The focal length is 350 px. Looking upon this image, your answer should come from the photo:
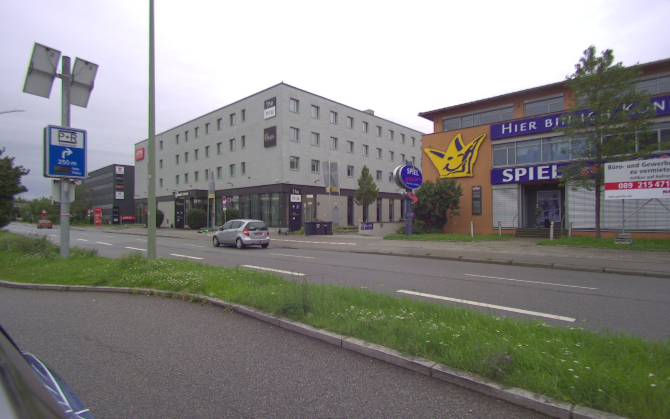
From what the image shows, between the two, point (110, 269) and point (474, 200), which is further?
point (474, 200)

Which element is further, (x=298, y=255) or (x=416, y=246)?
(x=416, y=246)

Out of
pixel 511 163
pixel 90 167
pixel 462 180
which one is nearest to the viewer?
pixel 90 167

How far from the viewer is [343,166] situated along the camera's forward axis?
44.1 meters

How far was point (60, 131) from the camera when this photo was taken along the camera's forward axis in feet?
34.4

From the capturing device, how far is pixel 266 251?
17365mm

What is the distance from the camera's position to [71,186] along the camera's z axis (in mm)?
79836

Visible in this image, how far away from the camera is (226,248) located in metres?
18.8

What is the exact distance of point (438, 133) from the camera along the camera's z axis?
27.8 metres

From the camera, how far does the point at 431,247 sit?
16524 millimetres

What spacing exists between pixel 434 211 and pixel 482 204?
3.98 m

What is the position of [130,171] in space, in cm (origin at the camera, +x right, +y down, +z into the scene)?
(-4239, -751, 7412)

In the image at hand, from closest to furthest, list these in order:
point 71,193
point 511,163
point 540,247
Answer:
point 540,247 < point 511,163 < point 71,193

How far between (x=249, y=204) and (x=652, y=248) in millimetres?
35368

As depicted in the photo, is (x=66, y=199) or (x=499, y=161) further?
(x=66, y=199)

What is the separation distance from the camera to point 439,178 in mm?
27743

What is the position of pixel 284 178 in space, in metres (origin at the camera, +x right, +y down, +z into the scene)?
(-4.81, -3.03, 37.06)

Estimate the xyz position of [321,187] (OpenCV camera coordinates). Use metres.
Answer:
(-0.97, -2.36, 41.03)

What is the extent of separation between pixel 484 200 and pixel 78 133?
2398cm

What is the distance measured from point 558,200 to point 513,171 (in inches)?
147

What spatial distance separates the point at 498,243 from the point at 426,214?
32.9 feet

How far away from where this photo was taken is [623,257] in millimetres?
11623

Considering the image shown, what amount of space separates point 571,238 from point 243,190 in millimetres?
33361
